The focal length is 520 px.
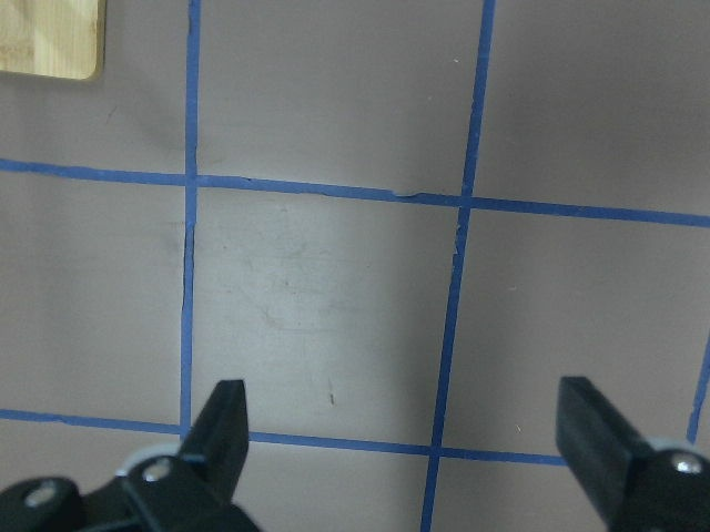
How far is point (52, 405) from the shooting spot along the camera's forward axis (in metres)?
0.49

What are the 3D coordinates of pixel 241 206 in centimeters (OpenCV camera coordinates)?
(-10.7, -5.1, 45.5)

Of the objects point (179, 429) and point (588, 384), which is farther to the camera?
point (179, 429)

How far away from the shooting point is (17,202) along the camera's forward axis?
1.500ft

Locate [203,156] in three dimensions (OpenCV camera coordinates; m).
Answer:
(-0.138, -0.093, 0.448)

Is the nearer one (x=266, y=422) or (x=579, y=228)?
(x=579, y=228)

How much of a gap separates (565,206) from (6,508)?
443mm

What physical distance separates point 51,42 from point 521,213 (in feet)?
1.38

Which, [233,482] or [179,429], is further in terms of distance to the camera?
[179,429]

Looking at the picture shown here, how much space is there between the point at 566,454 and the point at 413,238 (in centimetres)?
32.8

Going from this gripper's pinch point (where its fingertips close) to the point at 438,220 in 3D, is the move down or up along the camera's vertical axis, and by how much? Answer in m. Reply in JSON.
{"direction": "up", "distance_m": 0.077}

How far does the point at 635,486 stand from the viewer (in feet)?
0.34

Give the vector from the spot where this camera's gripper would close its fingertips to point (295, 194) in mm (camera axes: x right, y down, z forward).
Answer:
(-71, -100, 294)

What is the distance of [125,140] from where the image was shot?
446mm

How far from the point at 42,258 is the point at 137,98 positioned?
0.17 m

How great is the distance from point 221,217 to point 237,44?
0.15 metres

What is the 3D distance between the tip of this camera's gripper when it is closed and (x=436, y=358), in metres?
0.33

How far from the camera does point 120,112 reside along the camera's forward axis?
44.2 cm

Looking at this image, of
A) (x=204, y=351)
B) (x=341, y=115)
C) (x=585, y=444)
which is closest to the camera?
(x=585, y=444)

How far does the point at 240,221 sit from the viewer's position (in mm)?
458

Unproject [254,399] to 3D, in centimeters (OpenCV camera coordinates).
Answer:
(-10.3, 12.8, 48.9)

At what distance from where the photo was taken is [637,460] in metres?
0.11

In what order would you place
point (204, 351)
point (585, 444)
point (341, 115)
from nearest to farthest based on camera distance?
point (585, 444), point (341, 115), point (204, 351)

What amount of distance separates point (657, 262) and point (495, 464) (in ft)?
0.79

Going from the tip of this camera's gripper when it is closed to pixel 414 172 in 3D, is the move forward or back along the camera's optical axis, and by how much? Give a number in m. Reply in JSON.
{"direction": "forward", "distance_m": 0.289}

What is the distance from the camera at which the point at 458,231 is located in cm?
45.7

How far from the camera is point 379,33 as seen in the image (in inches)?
16.83
